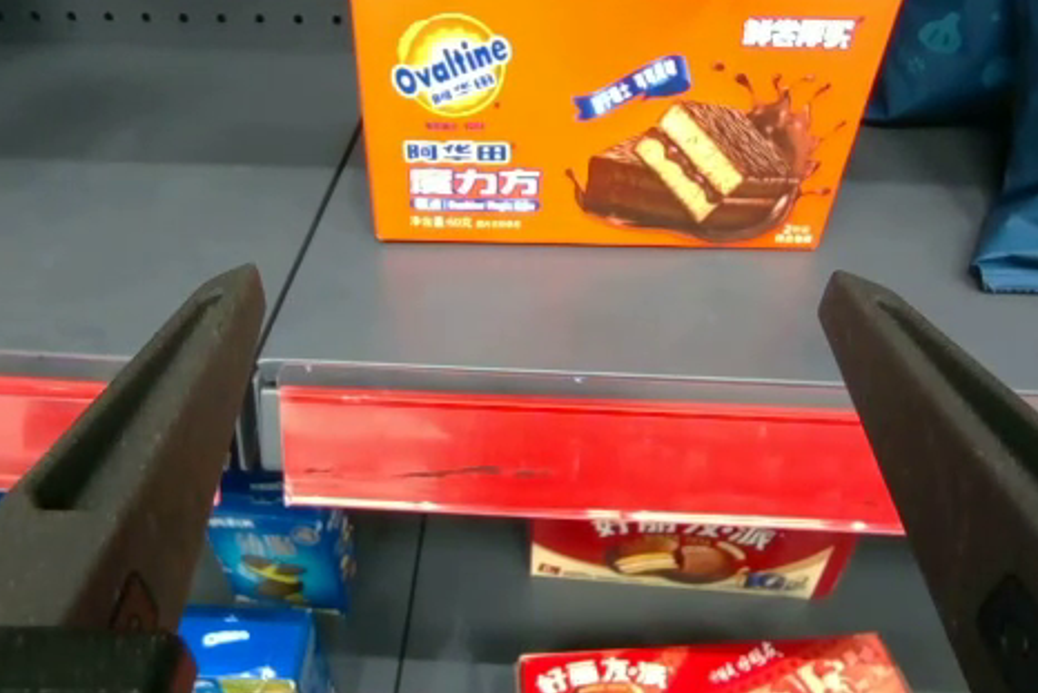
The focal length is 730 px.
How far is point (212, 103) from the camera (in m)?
0.399
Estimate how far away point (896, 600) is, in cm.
63.5
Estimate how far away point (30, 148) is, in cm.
35.9
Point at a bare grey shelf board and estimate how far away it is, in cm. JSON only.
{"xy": [502, 616], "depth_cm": 62.6}
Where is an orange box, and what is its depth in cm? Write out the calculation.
Pixel: (615, 92)
Opposite edges: (361, 91), (864, 102)
Span in pixels = sqrt((864 - 361)**2 + (102 - 91)**2) = 503 px
Actual span ~ 18.2 cm
Distance = focal length * actual span / span in pixels = 730 * 18.2 / 503 = 26.4 cm
